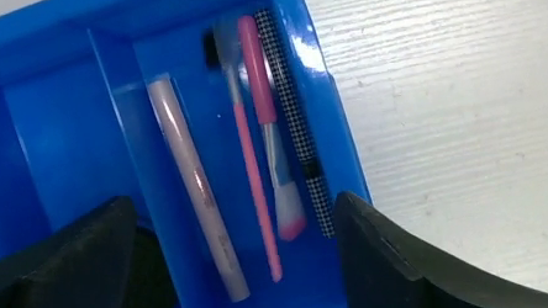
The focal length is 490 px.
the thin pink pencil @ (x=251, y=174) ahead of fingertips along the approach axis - 7.6 cm
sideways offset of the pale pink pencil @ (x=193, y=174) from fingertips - left 2.6 cm
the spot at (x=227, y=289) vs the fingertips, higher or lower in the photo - lower
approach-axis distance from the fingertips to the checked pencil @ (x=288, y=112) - 10.0 cm
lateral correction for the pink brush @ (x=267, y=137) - right
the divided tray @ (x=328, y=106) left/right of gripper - right
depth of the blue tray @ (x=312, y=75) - 19.0 cm
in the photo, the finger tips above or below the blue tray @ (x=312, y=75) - below
